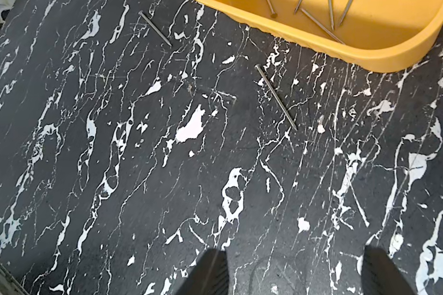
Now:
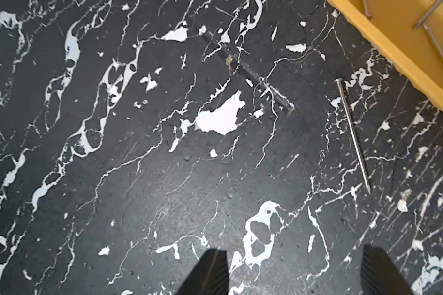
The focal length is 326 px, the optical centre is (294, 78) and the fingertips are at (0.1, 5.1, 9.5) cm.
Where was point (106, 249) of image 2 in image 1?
[132, 259]
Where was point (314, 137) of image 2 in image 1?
[253, 111]
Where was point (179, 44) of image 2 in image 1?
[157, 93]
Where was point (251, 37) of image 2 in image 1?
[200, 67]
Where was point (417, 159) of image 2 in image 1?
[321, 93]
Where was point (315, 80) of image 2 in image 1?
[244, 74]
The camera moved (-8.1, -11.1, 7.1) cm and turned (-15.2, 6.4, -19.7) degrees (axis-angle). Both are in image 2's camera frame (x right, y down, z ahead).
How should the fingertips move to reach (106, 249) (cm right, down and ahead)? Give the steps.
Same point in image 1: (132, 259)
Lens distortion: small
Without the rotation = (132, 259) rotated by (15.2, -6.4, 19.7) degrees = (63, 101)
Parallax in y = 101 - 249 = -148 px
Pixels from centre = 101 - 78 = 23 px
Depth = (focal length · move down - pixels from centre · move ahead) / parallax = (326 · (-11.1) - 23 · 7.1) / (-148) = (-3618.6 - 163.3) / (-148) = -3781.9 / (-148) = 25.6 cm
Right of the camera ≈ -14.8 cm
Down from the camera ≈ 12.5 cm
Offset = (right, down, depth) - fingertips = (-14.8, 12.5, 25.6) - (0.1, 5.1, 9.5) = (-14.9, 7.4, 16.1) cm
Between the fingers? no
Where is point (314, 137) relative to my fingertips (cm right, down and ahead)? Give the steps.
Same point in image 1: (253, 111)
Lens distortion: small
Without the rotation = (253, 111) rotated by (15.2, -6.4, 19.7) degrees = (221, 2)
Parallax in y = 2 - 137 = -135 px
Pixels from centre = 2 - 78 = -76 px
Depth = (focal length · move down - pixels from centre · move ahead) / parallax = (326 · (-11.1) - (-76) · 7.1) / (-135) = (-3618.6 - (-539.6)) / (-135) = -3079 / (-135) = 22.8 cm
Right of the camera ≈ 1.4 cm
Down from the camera ≈ 3.9 cm
Offset = (right, down, depth) - fingertips = (1.4, 3.9, 22.8) - (0.1, 5.1, 9.5) = (1.3, -1.2, 13.3) cm
Between the fingers? no
